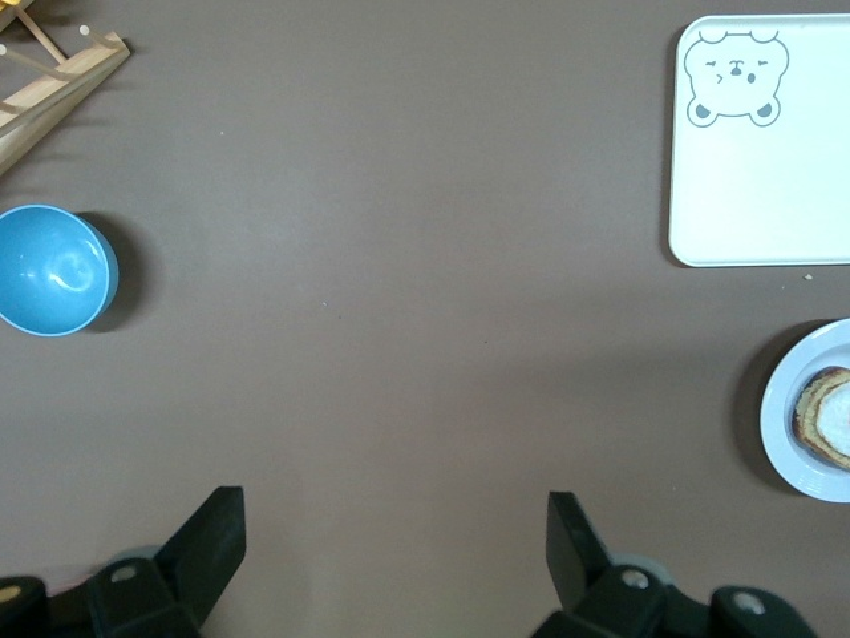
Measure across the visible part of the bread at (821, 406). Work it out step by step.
Actual size ≈ 9.9 cm
Endpoints: (821, 371), (821, 456)
Apparent size = 456 − 371 = 85 px
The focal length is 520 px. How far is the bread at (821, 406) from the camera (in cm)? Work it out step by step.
Distance = focal length × actual size / apparent size = 520 × 9.9 / 85 = 60.6 cm
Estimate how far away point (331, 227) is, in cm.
57.6
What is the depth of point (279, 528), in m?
0.620
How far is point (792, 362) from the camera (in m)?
0.576
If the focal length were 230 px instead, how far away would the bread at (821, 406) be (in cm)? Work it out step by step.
Distance = focal length × actual size / apparent size = 230 × 9.9 / 85 = 26.8 cm
